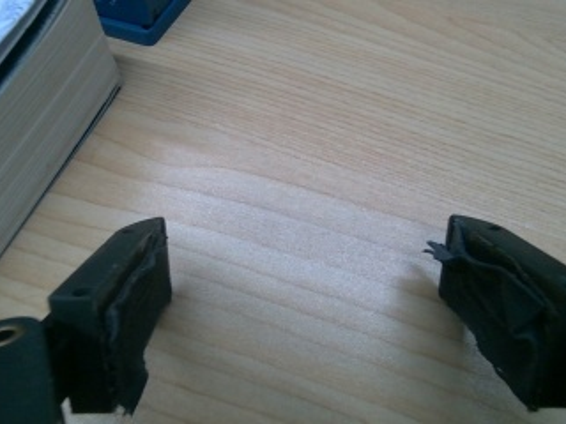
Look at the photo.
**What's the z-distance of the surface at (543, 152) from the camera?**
Its depth is about 13.4 cm.

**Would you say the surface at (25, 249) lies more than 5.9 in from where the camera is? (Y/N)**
N

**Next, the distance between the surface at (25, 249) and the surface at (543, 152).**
Just about 16.9 cm.

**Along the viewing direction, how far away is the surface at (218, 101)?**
It's roughly 14.0 cm from the lens.

